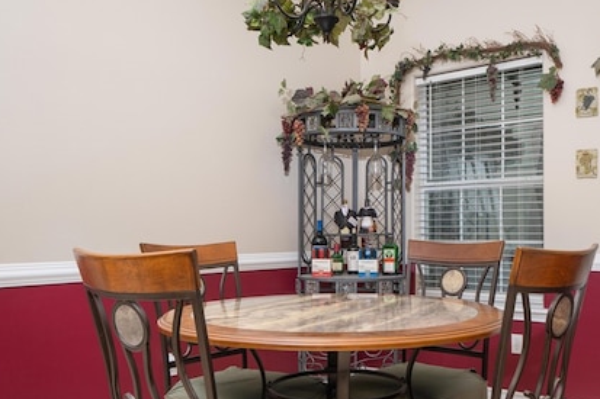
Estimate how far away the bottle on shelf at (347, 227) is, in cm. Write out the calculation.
Edge pixels: (343, 199), (348, 249)
Actual size ≈ 30.1 cm
Size in the image = √((348 − 343)² + (249 − 199)²) = 50 px
Focal length ≈ 560 px
Depth = focal length × actual size / size in the image = 560 × 30.1 / 50 = 337.1 cm
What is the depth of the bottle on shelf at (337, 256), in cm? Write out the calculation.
Edge pixels: (336, 242), (338, 273)
Actual size ≈ 18.5 cm
Size in the image = √((338 − 336)² + (273 − 242)²) = 31 px
Depth = focal length × actual size / size in the image = 560 × 18.5 / 31 = 334.2 cm
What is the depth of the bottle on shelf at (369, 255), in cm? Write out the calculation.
Edge pixels: (369, 239), (369, 276)
Actual size ≈ 21.8 cm
Size in the image = 276 − 239 = 37 px
Depth = focal length × actual size / size in the image = 560 × 21.8 / 37 = 329.9 cm
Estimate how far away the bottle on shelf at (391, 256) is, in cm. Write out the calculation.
Edge pixels: (390, 234), (390, 274)
Actual size ≈ 24.0 cm
Size in the image = 274 − 234 = 40 px
Depth = focal length × actual size / size in the image = 560 × 24.0 / 40 = 336.0 cm
